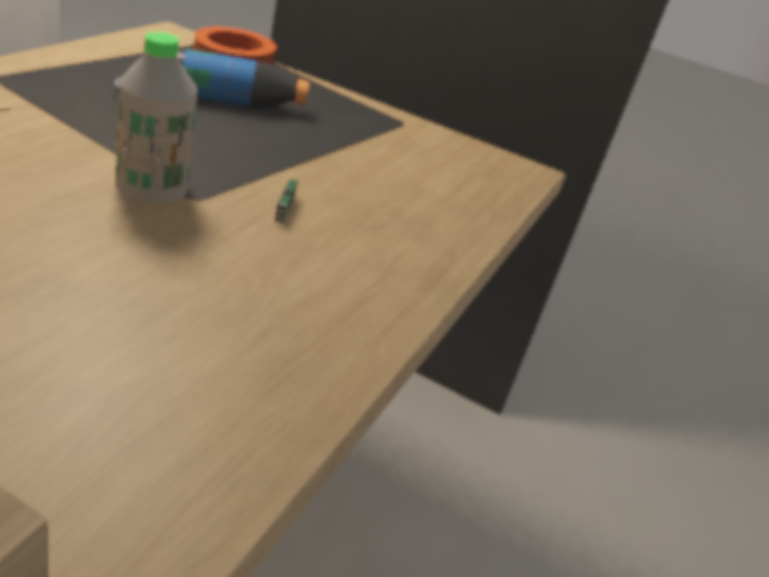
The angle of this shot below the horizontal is 33°.
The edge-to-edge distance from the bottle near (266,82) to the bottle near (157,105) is 18.7 cm.
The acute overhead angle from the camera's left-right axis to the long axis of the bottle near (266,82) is 4°.
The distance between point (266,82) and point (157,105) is 28.0 cm.
